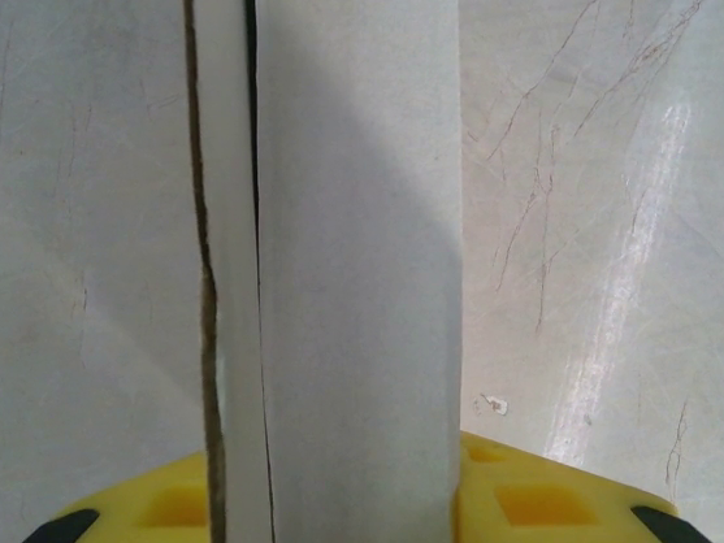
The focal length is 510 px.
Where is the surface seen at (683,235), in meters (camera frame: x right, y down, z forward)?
(0.122, -0.014, 0.194)

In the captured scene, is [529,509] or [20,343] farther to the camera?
[20,343]

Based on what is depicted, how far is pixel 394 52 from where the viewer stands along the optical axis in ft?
0.20

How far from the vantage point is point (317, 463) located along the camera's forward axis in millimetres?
65

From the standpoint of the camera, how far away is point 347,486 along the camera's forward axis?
0.07 m

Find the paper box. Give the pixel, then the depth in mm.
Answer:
(354, 237), 63 mm

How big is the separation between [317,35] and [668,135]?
0.591 feet

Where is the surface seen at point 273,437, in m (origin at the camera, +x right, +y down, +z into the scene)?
(-0.011, 0.021, 0.065)

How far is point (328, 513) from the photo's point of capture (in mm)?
66

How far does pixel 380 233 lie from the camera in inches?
2.49

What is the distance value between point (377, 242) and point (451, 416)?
0.080 feet

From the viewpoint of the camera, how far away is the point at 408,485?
6.5 cm

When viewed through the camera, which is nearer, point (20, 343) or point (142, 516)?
point (142, 516)

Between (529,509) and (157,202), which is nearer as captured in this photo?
(529,509)

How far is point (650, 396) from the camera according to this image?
196 millimetres

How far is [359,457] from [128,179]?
0.570 feet

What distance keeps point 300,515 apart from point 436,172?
0.05m

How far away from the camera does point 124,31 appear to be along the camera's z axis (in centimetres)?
19.7
